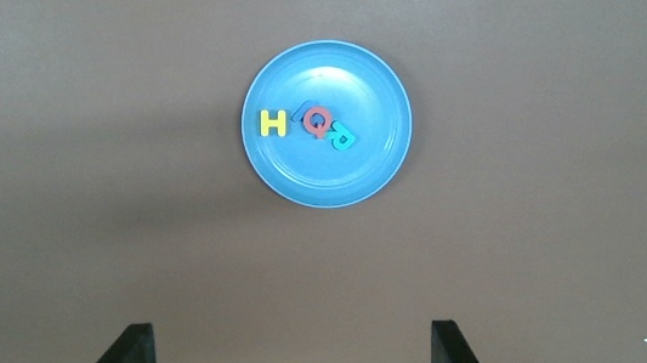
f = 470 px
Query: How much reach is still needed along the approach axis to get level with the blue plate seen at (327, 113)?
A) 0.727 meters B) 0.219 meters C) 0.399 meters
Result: C
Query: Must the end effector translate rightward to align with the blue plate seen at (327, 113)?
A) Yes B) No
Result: A
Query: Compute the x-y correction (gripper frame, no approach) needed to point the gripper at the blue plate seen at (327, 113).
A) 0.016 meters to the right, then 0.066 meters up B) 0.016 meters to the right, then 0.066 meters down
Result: A
